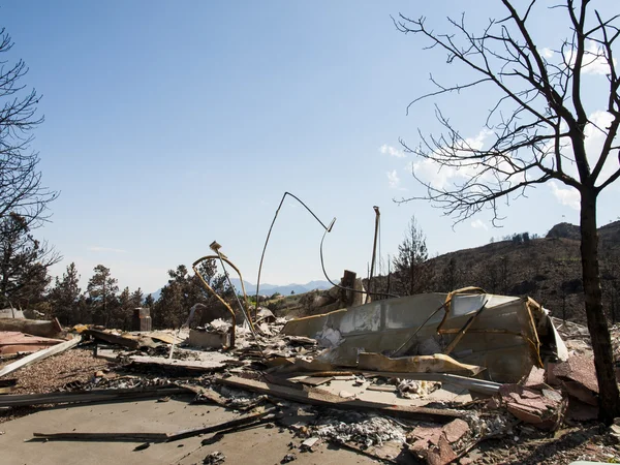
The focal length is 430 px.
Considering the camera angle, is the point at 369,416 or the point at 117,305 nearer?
the point at 369,416

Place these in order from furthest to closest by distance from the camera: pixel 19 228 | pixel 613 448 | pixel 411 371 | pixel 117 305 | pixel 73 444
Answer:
pixel 117 305 > pixel 19 228 > pixel 411 371 > pixel 73 444 > pixel 613 448

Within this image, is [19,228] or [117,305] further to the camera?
[117,305]

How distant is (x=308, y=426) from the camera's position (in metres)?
4.59

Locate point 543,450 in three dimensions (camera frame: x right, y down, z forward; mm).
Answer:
(2108, 1968, 3879)

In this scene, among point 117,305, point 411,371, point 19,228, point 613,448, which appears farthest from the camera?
point 117,305

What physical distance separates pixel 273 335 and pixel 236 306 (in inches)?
345

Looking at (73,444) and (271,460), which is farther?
(73,444)

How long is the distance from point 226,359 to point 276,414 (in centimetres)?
351

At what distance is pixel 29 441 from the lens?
15.8 ft

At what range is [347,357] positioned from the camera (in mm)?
7539

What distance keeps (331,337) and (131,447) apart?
5391 mm

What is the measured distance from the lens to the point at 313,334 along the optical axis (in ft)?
32.9

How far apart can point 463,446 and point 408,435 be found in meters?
0.48

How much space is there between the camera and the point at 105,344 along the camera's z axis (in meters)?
10.1

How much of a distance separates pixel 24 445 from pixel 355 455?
12.1ft

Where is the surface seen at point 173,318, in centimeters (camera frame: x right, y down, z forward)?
(-803, 506, 2516)

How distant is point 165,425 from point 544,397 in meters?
4.19

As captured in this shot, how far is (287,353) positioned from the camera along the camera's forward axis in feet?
27.9

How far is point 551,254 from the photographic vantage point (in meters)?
44.6

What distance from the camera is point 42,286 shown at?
73.5 feet

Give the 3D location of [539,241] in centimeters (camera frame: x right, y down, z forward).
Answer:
(2797, 107, 5216)

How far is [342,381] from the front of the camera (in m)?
6.28
